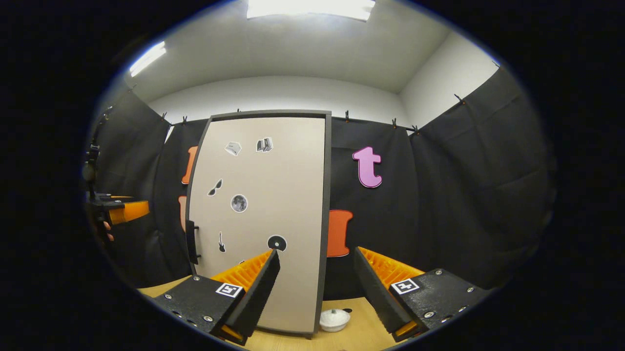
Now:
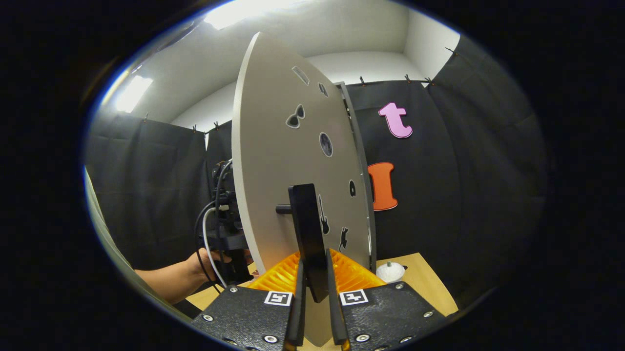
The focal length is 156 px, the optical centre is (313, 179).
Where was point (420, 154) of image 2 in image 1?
[382, 206]
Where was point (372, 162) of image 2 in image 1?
[331, 207]
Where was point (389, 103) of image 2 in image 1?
[366, 147]
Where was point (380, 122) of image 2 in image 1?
[351, 166]
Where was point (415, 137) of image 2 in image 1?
[382, 189]
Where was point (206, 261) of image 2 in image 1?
moved
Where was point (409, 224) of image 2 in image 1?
[355, 274]
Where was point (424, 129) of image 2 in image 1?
[394, 181]
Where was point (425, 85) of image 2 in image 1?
[409, 133]
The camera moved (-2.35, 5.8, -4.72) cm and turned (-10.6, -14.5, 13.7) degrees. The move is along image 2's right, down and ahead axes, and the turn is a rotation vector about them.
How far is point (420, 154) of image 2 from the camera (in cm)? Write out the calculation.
Same point in image 1: (382, 206)
Lens distortion: too large to triangulate
Estimated depth: about 54.4 cm
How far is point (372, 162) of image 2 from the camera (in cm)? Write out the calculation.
Same point in image 1: (331, 207)
Lens distortion: small
Without the rotation = (331, 207) rotated by (10.6, 14.5, -13.7) degrees = (375, 169)
Disparity in y = 169 - 162 = 7 px, too small to triangulate
Estimated depth: about 61.0 cm
